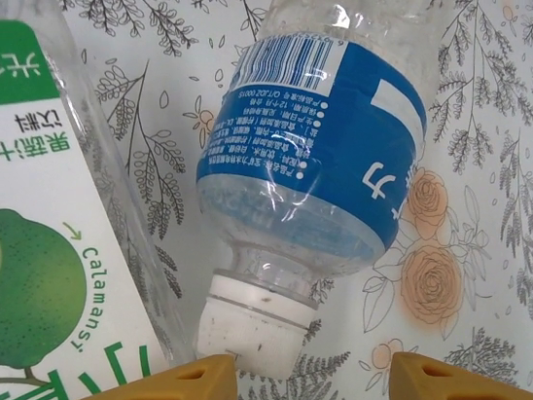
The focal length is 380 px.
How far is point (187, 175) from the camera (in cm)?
13.8
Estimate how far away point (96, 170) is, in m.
0.125
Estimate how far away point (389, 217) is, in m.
0.103
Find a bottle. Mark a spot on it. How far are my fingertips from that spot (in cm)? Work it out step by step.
Where the fingertips would meet: at (312, 372), depth ≈ 9.4 cm
Bottle: at (305, 167), depth ≈ 9.1 cm
Forward = object depth − fingertip depth = 9.1 − 9.4 = -0.3 cm
Right of the fingertips ≈ -0.2 cm
Down from the fingertips ≈ -5.0 cm
Distance = √(forward² + right² + down²) = √((-0.3)² + (-0.2)² + (-5.0)²) = 5.0 cm
